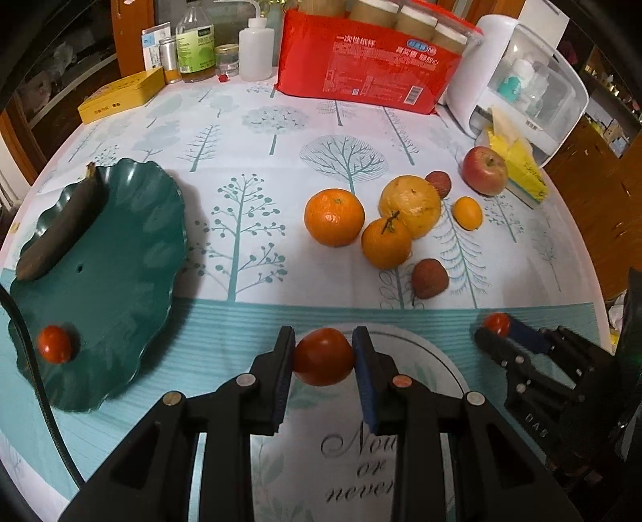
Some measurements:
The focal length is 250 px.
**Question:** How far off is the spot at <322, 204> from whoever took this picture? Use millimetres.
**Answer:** ~173 mm.

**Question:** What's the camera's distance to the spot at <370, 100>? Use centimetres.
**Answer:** ~32.2 cm.

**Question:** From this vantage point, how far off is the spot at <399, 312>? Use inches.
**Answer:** ~7.1 in.

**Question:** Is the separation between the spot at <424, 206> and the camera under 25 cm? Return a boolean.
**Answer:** True

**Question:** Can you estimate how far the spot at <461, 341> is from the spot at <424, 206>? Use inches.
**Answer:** ~4.5 in.

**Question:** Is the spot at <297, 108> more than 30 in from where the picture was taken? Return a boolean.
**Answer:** False

